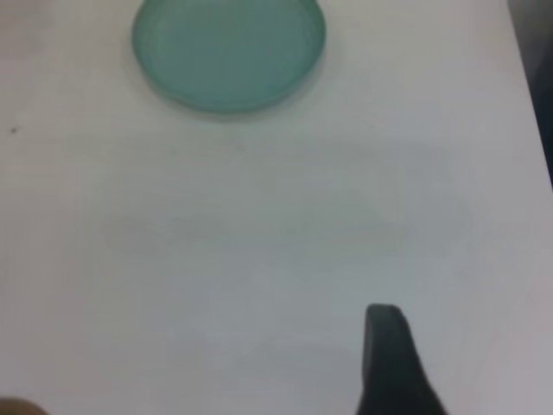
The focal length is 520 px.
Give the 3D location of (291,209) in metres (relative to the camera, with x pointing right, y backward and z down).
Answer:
(0.018, -0.485, -0.002)

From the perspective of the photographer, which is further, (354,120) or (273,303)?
(354,120)

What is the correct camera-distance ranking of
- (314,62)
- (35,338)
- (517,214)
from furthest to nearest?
1. (314,62)
2. (517,214)
3. (35,338)

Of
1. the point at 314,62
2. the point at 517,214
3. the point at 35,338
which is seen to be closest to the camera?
the point at 35,338

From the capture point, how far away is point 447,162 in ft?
1.674

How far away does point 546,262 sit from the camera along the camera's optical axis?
1.518 ft

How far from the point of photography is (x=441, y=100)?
0.545 meters

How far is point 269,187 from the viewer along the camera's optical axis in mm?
496

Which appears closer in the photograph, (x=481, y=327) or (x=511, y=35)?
(x=481, y=327)

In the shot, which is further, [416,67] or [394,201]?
[416,67]

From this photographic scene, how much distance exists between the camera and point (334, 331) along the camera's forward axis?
43.4 centimetres

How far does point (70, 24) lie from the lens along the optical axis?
589 mm

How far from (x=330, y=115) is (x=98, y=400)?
1.102ft

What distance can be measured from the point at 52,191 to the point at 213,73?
201mm

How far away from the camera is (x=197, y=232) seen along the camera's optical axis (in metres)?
0.474

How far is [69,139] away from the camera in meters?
0.519

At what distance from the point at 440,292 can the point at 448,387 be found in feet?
0.254

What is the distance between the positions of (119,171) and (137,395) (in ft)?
0.679

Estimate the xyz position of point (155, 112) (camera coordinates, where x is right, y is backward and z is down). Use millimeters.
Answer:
(-117, -535, -101)

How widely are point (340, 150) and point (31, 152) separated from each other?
29.9 centimetres

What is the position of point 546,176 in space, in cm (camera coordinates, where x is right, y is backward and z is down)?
(26.1, -50.3, -3.3)

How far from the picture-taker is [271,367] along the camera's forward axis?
42.0cm

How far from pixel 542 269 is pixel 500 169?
10.3 centimetres
